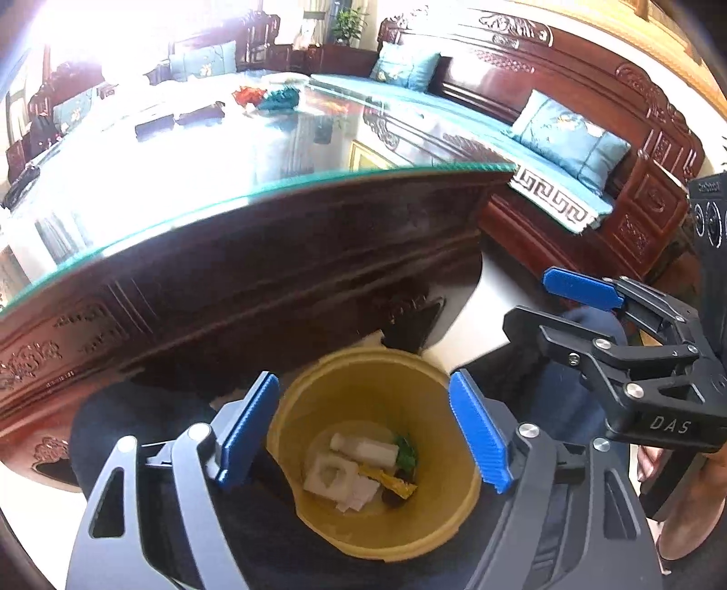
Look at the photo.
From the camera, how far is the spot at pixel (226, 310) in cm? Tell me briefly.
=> About 25.2cm from the camera.
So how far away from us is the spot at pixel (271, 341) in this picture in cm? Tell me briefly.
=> That's 30.5cm.
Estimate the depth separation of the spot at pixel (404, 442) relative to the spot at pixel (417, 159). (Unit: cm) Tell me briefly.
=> Around 26.7cm, I think.
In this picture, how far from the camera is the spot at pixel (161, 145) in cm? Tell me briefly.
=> It's 22.5cm away.
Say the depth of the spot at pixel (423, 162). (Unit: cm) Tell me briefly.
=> Estimated at 25.0cm.
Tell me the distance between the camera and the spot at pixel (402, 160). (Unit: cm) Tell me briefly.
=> It's roughly 24.2cm from the lens.
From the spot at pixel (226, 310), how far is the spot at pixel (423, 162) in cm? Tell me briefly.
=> It comes to 24.4cm.
